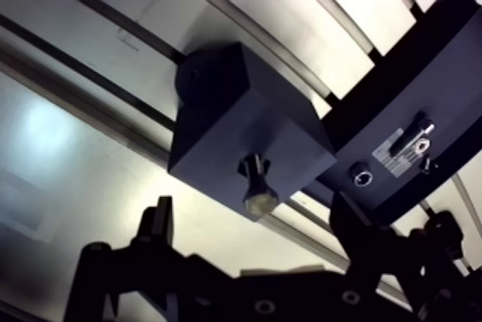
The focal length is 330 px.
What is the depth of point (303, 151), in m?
0.183
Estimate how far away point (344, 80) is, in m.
0.223
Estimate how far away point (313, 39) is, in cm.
20.6
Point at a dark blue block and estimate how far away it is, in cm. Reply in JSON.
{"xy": [249, 128], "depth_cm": 17.5}
